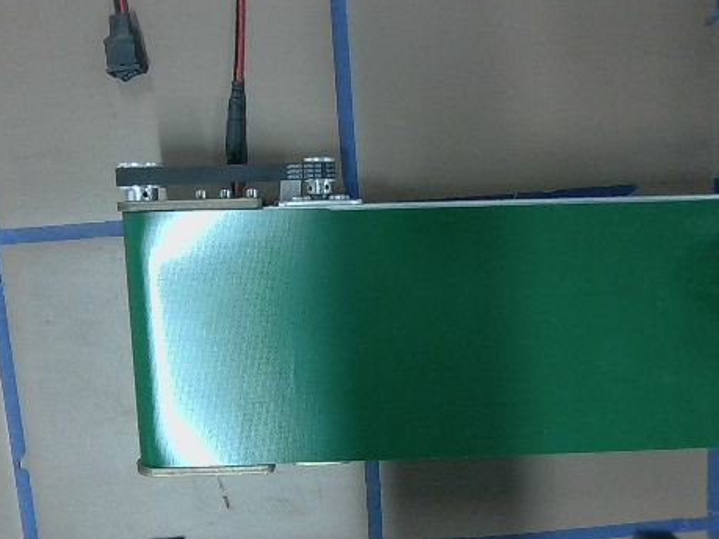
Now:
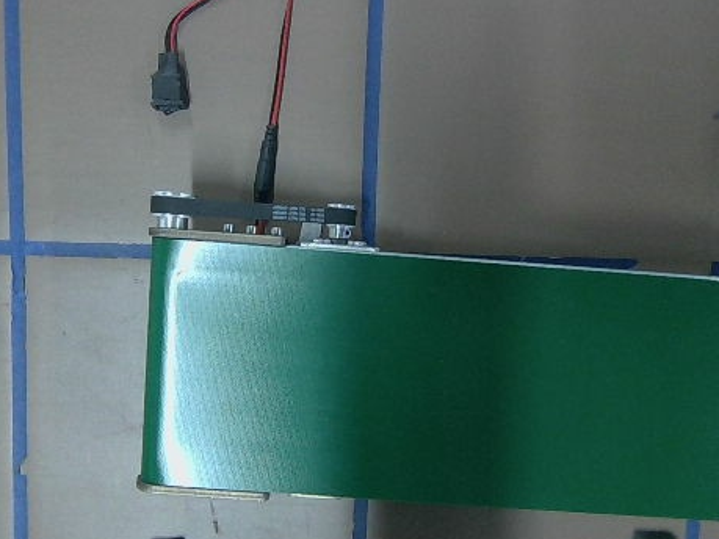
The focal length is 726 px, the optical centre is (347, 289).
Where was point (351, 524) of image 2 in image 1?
[364, 485]
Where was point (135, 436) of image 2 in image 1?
[133, 419]
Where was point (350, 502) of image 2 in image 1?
[359, 464]
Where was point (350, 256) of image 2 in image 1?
[331, 211]
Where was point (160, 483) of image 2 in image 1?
[162, 465]
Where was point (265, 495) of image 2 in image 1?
[270, 467]
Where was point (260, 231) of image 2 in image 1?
[236, 194]
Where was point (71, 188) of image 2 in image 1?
[35, 170]
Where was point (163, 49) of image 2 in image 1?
[113, 11]
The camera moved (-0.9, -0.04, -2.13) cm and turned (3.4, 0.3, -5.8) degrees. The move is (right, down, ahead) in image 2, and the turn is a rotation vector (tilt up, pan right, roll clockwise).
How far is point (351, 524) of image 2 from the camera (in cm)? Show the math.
Same point in image 1: (364, 485)
Lens distortion: small
Without the rotation = (364, 485) rotated by (-3.4, -0.3, 5.8) degrees = (338, 532)
Shift in x = 338 - 351 = -13 px
Pixels from centre = 338 - 347 = -9 px
Depth = (focal length * move right - pixels from centre * move ahead) / shift = (726 * (-0.9) - (-9) * (-2.13)) / (-13) = (-653.4 - 19.17) / (-13) = -672.57 / (-13) = 51.7 cm
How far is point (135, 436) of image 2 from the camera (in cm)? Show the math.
Same point in image 1: (133, 419)
Lens distortion: small
Without the rotation = (133, 419) rotated by (-3.4, -0.3, 5.8) degrees = (112, 441)
Shift in x = 112 - 135 = -23 px
Pixels from centre = 112 - 347 = -235 px
Depth = (focal length * move right - pixels from centre * move ahead) / shift = (726 * (-0.9) - (-235) * (-2.13)) / (-23) = (-653.4 - 500.55) / (-23) = -1153.95 / (-23) = 50.2 cm
